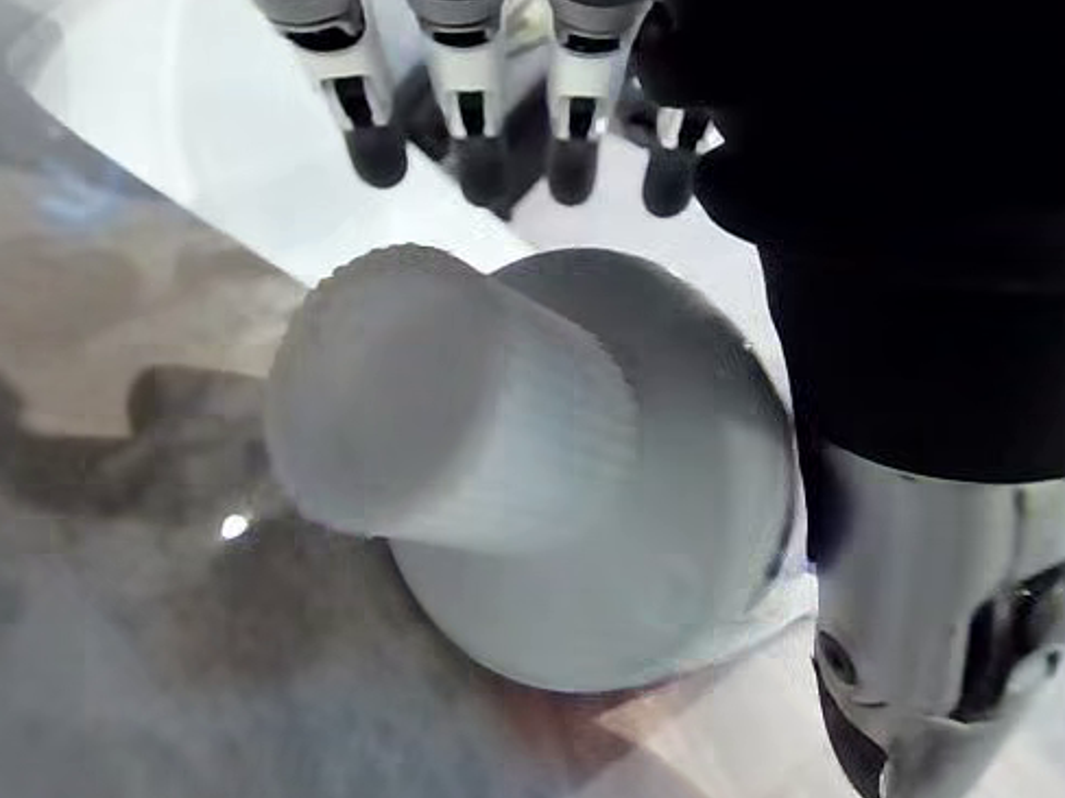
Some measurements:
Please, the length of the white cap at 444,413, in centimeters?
4 cm.
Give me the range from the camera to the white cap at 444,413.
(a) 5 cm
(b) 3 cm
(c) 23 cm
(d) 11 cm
(a)
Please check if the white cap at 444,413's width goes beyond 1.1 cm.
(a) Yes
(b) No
(a)
